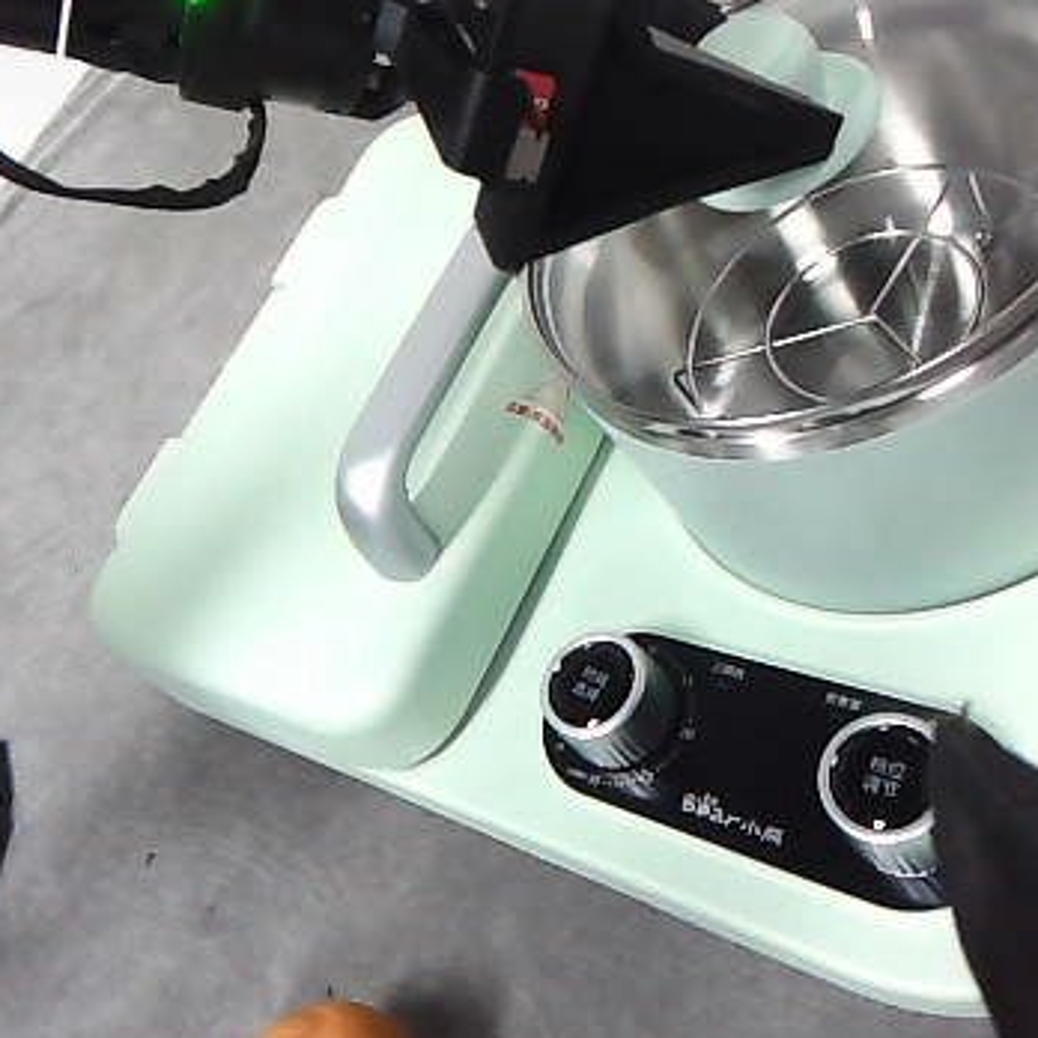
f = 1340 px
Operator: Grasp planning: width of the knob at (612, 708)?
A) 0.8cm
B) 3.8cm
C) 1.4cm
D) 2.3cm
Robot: B
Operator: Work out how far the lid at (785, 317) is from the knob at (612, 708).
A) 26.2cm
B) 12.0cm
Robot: B
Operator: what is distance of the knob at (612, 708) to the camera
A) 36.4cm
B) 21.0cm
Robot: A
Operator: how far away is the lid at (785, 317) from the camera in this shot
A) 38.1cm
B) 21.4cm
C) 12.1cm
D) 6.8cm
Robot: A
